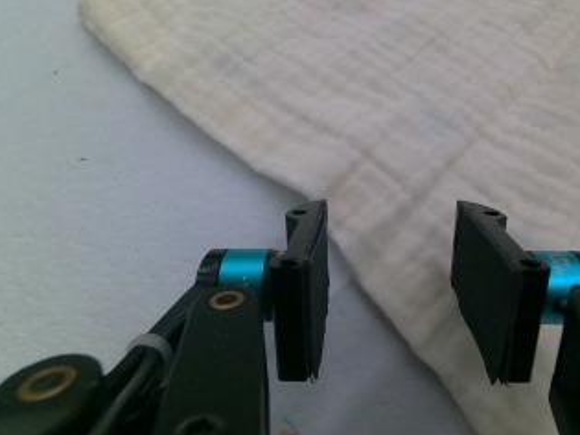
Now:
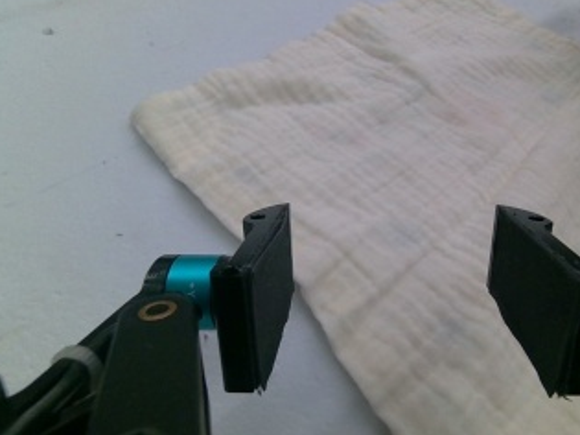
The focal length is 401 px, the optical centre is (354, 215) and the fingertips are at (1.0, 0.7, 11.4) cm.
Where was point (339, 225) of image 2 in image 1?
[354, 117]
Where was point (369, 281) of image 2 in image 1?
[398, 185]
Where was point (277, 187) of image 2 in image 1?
[268, 76]
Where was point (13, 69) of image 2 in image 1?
out of view
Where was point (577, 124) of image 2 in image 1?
out of view
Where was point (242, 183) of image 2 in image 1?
[222, 76]
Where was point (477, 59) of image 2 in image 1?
out of view
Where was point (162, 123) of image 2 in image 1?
[115, 13]
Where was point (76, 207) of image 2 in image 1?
[28, 131]
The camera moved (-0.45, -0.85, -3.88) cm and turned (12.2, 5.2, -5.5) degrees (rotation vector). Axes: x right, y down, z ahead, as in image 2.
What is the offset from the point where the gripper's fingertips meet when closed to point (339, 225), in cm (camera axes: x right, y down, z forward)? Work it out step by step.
Match in image 1: (354, 117)
Lens distortion: small
Corrected for the turn = (354, 117) rotated by (-12.2, -5.2, 5.5) degrees = (323, 203)
Disparity in y = 203 - 225 = -22 px
Pixels from centre = 203 - 215 = -12 px
Depth = (focal length × move down - pixels from centre × move ahead) / disparity = (401 × (-0.85) - (-12) × (-3.88)) / (-22) = (-340.85 - 46.56) / (-22) = -387.41 / (-22) = 17.6 cm
Right of the camera = (x - centre x) × depth / focal length = (339 - 354) × 17.6 / 401 = -0.7 cm
Down from the camera = (y - centre y) × depth / focal length = (225 - 215) × 17.6 / 401 = 0.4 cm
Offset = (right, down, depth) - fingertips = (-0.7, 0.4, 17.6) - (1.0, 0.7, 11.4) = (-1.7, -0.3, 6.2) cm
If I closed now, would that point be between the fingertips? no
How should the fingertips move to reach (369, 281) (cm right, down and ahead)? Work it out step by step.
Match in image 1: (398, 185)
Lens distortion: small
Corrected for the turn = (398, 185) rotated by (-12.2, -5.2, 5.5) degrees = (360, 273)
Disparity in x = 360 - 369 = -9 px, too small to triangulate
Depth by eye ≈ 16.6 cm
Right of the camera = (x - centre x) × depth / focal length = (369 - 354) × 16.6 / 401 = 0.6 cm
Down from the camera = (y - centre y) × depth / focal length = (281 - 215) × 16.6 / 401 = 2.7 cm
Offset = (right, down, depth) - fingertips = (0.6, 2.7, 16.6) - (1.0, 0.7, 11.4) = (-0.4, 2.0, 5.2) cm
If I closed now, would that point be between the fingertips? no
